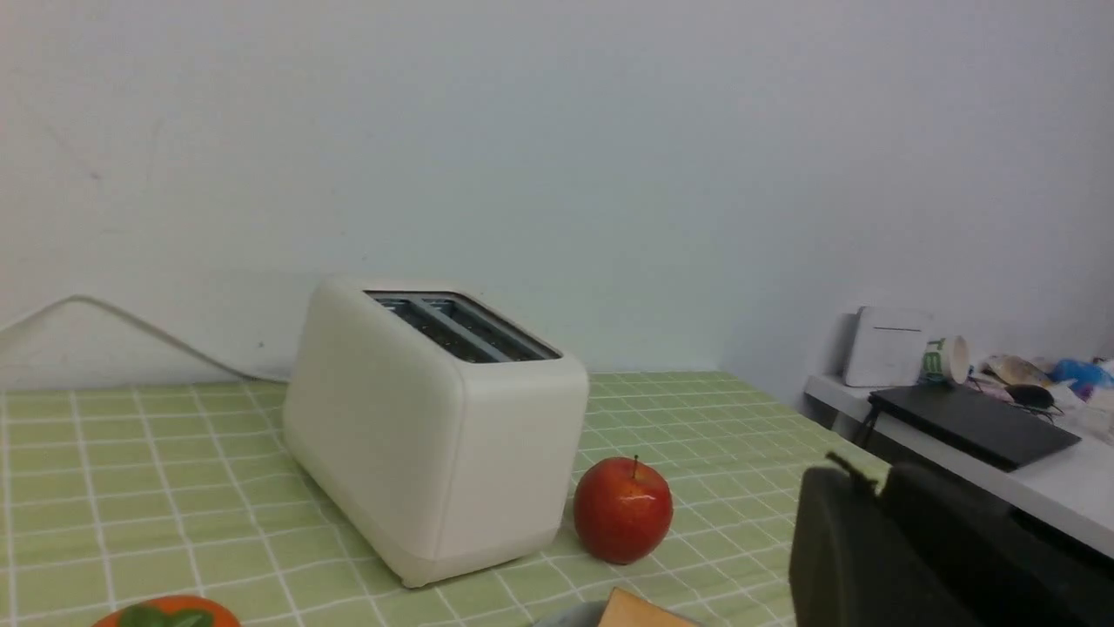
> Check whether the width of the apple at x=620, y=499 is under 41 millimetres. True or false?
False
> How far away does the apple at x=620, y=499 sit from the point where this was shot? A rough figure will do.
Roughly 24 inches
